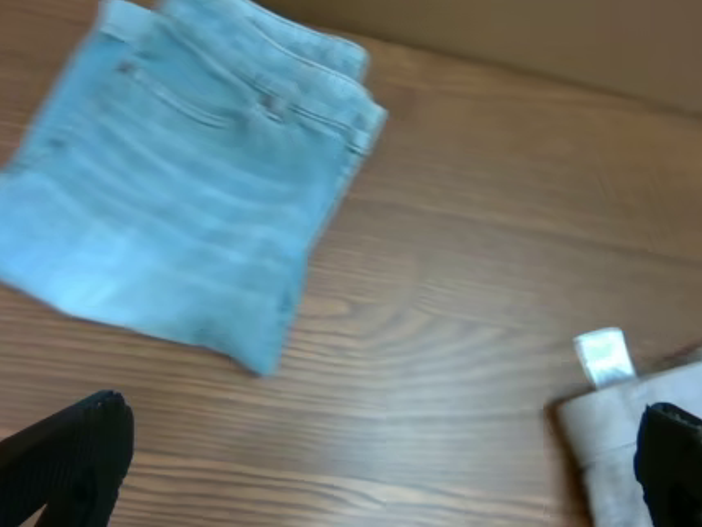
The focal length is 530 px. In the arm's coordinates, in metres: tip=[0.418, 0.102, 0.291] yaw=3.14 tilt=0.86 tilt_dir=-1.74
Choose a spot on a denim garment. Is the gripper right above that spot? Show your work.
Denim garment: pixel (148, 216)
Spot straight below the gripper: (304, 441)
Offset right in the image ≈ -0.120 m
Offset up in the image ≈ 0.146 m
Image right, in the arm's axes = (cos(yaw), sin(yaw)) = (cos(3.14), sin(3.14)) = (-1.000, 0.002)
Image up, in the arm's axes = (-sin(yaw), cos(yaw)) = (-0.002, -1.000)
Move = offset right × image right + offset up × image up = -0.120 × (-1.000, 0.002) + 0.146 × (-0.002, -1.000) = (0.120, -0.146) m
New position = tip + move = (0.418, 0.102) + (0.120, -0.146) = (0.538, -0.044) m
Length of the move = √(0.120² + (-0.146)²) = 0.189 m
Lined up (within 0.02 m)? 0.189 ≥ 0.02, so no
